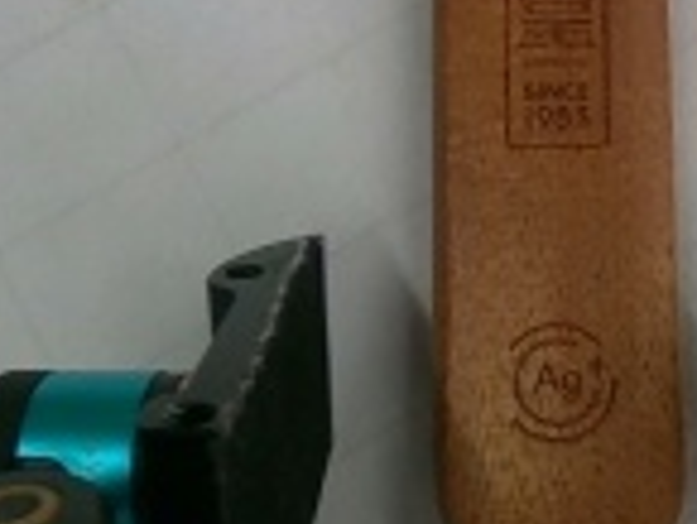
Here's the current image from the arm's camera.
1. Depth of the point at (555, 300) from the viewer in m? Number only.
0.096
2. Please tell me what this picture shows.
A black gripper part with a shiny teal section sits to the left of a brown wooden-looking object with printed markings, over a pale surface with faint lines.
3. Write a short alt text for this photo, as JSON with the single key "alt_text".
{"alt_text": "Black and teal gripper beside a brown wood-like object on a pale surface"}
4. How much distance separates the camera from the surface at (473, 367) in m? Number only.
0.104
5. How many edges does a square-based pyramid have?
A square-based pyramid has eight edges.
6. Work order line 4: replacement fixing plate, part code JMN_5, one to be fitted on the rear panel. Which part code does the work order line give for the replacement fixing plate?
The part code given is JMN_5.
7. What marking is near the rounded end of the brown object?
It has the letters "Ag" with a small plus sign inside a broken circular outline.
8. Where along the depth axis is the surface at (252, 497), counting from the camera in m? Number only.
0.071
